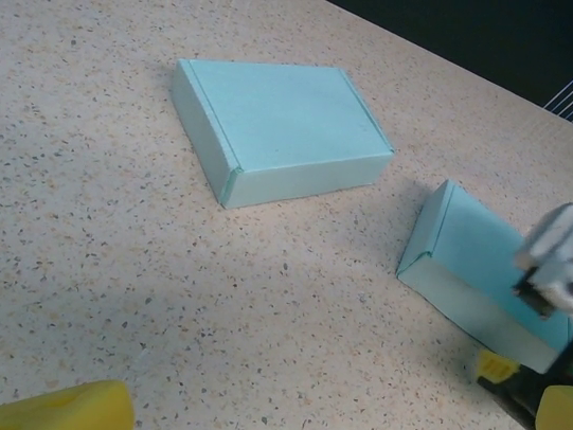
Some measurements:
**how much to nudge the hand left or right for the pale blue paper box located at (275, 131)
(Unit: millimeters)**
Approximately 44 mm left.

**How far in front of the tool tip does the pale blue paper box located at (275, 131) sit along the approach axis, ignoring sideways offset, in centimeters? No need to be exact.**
Approx. 24 cm.

